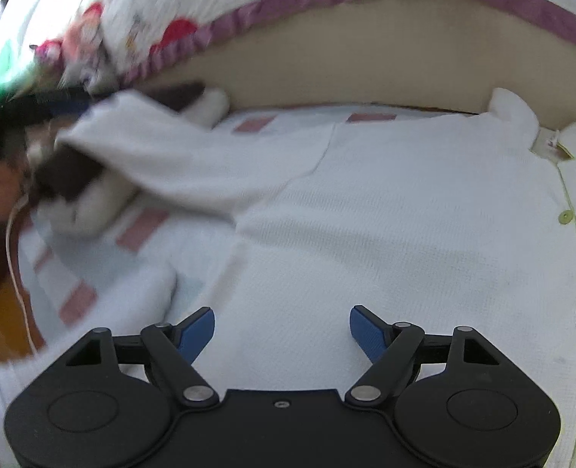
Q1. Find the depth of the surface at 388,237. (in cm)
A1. 17.4

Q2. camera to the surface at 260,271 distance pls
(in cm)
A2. 18.4

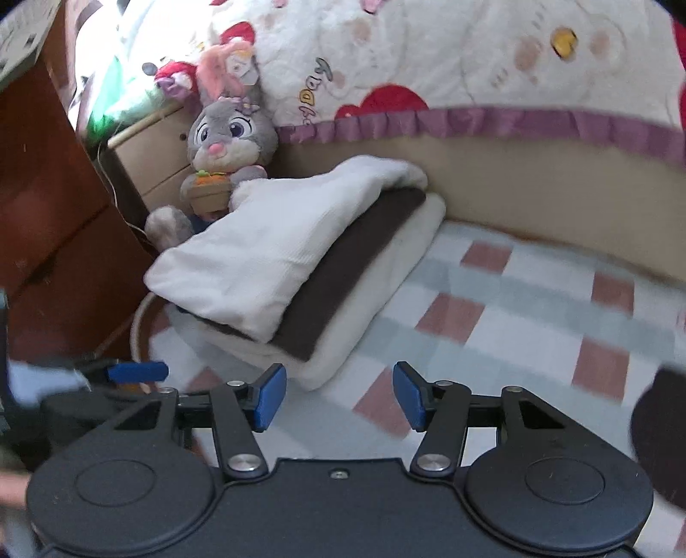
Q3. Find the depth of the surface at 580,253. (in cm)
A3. 37.2

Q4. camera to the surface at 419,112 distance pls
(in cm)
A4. 42.1

